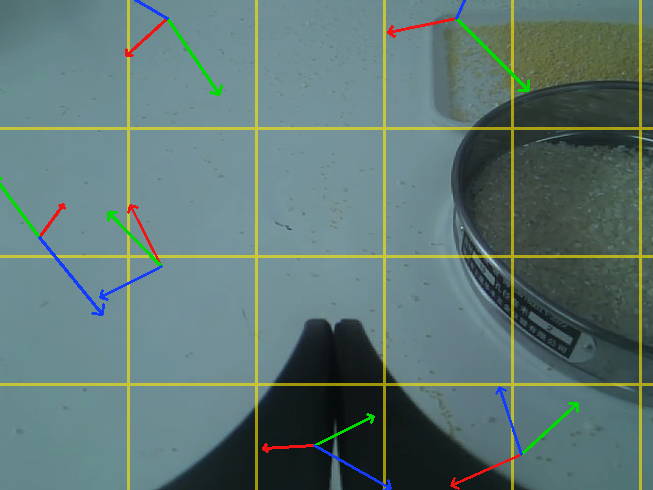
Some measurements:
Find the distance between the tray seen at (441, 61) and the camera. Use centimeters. 45.6 cm
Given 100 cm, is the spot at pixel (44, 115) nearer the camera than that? yes
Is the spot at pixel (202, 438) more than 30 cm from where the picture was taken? no
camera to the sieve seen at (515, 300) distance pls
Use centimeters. 23.5 cm
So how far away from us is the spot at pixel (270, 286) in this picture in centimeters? 29.0 cm
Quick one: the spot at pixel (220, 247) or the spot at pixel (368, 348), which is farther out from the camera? the spot at pixel (220, 247)
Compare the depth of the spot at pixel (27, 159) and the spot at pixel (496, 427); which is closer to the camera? the spot at pixel (496, 427)
